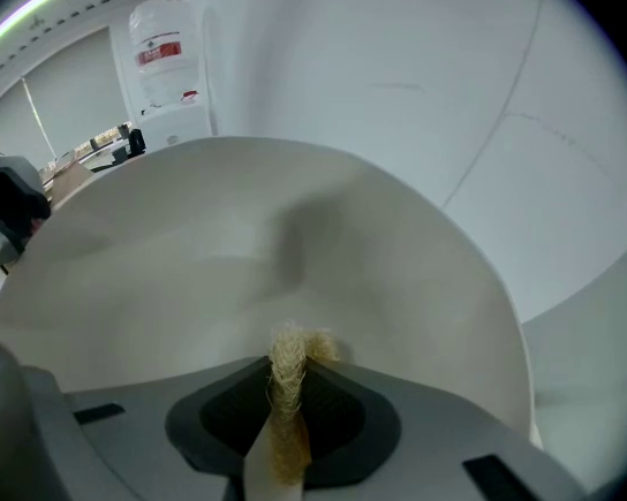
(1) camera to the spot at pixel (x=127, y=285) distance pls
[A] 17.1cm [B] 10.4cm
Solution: [B] 10.4cm
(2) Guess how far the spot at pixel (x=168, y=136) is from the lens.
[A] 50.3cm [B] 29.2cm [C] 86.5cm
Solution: [A] 50.3cm
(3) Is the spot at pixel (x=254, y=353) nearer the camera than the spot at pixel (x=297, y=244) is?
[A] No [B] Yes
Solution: [B] Yes
